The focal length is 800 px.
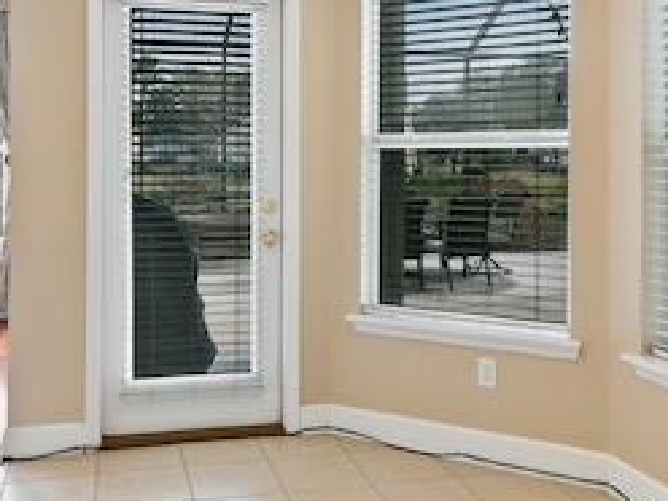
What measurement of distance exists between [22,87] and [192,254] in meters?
1.04

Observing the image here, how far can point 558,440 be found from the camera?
335 centimetres

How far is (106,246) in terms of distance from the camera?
11.3 ft

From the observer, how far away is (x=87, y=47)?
3.32 metres

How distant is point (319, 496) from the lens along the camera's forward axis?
3134 mm

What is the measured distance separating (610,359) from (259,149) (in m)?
1.71

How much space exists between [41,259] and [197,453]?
3.52 feet

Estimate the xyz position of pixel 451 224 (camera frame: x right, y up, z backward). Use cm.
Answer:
(50, 12, -349)

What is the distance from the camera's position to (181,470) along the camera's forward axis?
3.36 m

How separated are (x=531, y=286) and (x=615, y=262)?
38 centimetres

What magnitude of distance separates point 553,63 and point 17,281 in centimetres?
240

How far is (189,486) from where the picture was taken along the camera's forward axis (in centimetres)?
321

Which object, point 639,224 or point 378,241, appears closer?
point 639,224

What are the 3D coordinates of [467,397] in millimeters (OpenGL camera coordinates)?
(556, -607, -3516)

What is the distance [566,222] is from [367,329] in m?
1.01

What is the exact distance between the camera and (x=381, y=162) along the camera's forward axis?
3586 millimetres

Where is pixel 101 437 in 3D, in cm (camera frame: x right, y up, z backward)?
(-103, -81, -356)

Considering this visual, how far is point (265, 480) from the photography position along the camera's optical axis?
10.7ft

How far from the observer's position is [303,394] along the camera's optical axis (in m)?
3.78
